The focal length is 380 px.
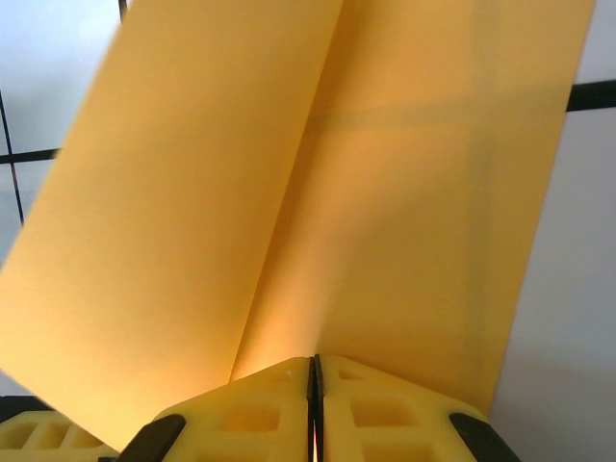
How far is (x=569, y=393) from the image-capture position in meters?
0.066

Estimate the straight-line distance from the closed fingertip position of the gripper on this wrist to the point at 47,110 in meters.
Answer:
0.144

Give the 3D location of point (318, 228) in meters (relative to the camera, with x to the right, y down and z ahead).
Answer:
(0.002, -0.001, 0.084)

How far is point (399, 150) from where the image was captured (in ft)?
0.235

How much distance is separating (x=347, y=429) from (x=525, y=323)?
0.120ft

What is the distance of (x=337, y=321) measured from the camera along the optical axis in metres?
0.086

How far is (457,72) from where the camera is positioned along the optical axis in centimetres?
6.4

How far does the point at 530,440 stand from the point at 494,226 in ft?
0.135

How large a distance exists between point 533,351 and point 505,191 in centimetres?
2.9

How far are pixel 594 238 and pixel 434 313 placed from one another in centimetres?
2.9

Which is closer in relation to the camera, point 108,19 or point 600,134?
point 600,134

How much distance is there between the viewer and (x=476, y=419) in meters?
0.061

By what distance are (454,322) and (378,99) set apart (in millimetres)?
45

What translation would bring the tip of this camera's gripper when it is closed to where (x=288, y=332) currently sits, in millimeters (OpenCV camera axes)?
(-7, -10, 2)

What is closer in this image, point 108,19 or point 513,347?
point 513,347

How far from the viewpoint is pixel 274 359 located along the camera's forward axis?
99 mm

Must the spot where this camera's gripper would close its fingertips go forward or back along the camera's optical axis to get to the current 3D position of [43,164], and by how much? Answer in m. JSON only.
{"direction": "forward", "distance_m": 0.064}

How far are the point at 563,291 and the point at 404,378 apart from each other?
0.035 metres

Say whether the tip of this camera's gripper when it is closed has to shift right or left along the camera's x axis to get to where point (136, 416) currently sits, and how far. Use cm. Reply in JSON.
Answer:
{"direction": "left", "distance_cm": 4.2}

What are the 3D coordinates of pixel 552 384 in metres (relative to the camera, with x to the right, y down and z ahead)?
(0.043, 0.026, 0.067)

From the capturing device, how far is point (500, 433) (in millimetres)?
73

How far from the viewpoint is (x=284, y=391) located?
7.2cm

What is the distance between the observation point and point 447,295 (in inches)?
2.81

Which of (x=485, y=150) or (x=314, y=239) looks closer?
(x=485, y=150)

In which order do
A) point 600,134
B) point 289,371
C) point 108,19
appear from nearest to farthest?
point 600,134 → point 289,371 → point 108,19

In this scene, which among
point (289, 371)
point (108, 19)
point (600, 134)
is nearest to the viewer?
point (600, 134)

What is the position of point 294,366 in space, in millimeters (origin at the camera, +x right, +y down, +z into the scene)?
(-3, 28, 82)
